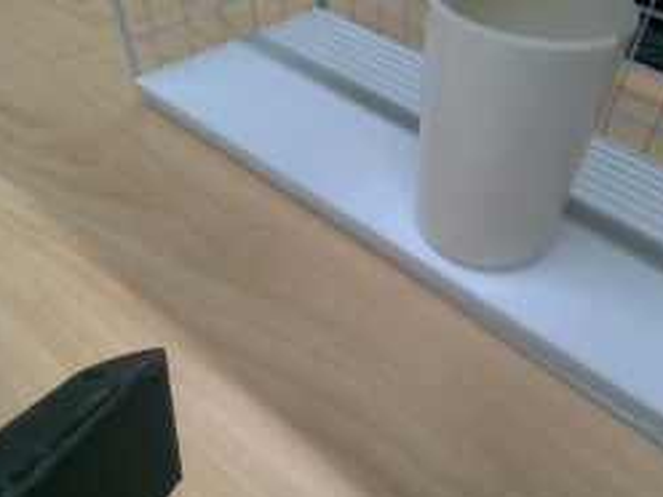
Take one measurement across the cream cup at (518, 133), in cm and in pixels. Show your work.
True span ~ 6.2 cm
Edges: (420, 129), (588, 136)
Span in pixels = sqrt((588 - 420)**2 + (136 - 129)**2) = 168 px
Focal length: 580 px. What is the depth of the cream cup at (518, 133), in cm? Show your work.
Distance from the camera = focal length * true span / span in pixels = 580 * 6.2 / 168 = 21.4 cm
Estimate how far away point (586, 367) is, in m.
0.23
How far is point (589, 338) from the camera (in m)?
0.24
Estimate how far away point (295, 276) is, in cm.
26.9
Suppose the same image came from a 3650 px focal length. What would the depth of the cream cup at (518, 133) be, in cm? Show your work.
Distance from the camera = focal length * true span / span in pixels = 3650 * 6.2 / 168 = 134.7 cm
